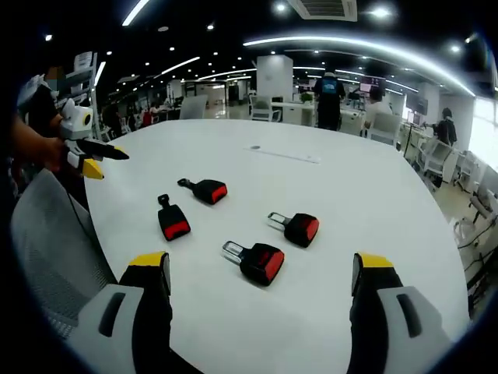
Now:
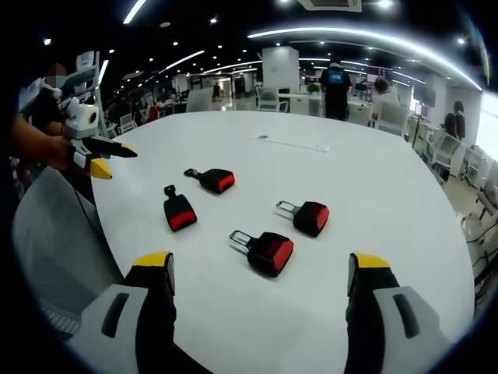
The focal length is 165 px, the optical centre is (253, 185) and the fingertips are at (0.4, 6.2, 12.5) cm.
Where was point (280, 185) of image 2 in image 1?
[271, 197]
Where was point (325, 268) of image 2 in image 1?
[316, 277]
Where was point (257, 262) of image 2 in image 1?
[250, 271]
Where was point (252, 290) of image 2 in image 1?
[245, 298]
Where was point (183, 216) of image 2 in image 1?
[177, 225]
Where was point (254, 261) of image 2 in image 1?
[247, 271]
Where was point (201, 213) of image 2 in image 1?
[194, 223]
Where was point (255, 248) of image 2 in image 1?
[247, 258]
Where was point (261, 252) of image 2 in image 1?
[253, 263]
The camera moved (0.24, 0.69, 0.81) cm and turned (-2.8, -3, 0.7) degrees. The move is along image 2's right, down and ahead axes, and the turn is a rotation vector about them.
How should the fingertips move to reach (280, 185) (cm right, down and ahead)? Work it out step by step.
In image 1: (271, 197)
Lens distortion: small
Without the rotation = (271, 197) rotated by (2.8, 3, -0.7) degrees = (280, 189)
Parallax in y = 189 − 185 = 4 px, too small to triangulate
Depth by eye ≈ 36.0 cm
Right of the camera = (x − centre x) × depth / focal length = (280 − 253) × 36.0 / 165 = 5.9 cm
Down from the camera = (y − centre y) × depth / focal length = (185 − 185) × 36.0 / 165 = 0.0 cm
Offset = (right, down, depth) − fingertips = (5.9, 0.0, 36.0) − (0.4, 6.2, 12.5) = (5.5, -6.2, 23.5) cm
Between the fingers? no
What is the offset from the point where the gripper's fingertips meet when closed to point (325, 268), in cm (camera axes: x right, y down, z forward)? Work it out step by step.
In image 1: (316, 277)
Lens distortion: too large to triangulate
Depth by eye ≈ 18.6 cm
Right of the camera ≈ 9.7 cm
Down from the camera ≈ 11.2 cm
Offset = (right, down, depth) − fingertips = (9.7, 11.2, 18.6) − (0.4, 6.2, 12.5) = (9.3, 5.0, 6.1) cm
Between the fingers? no
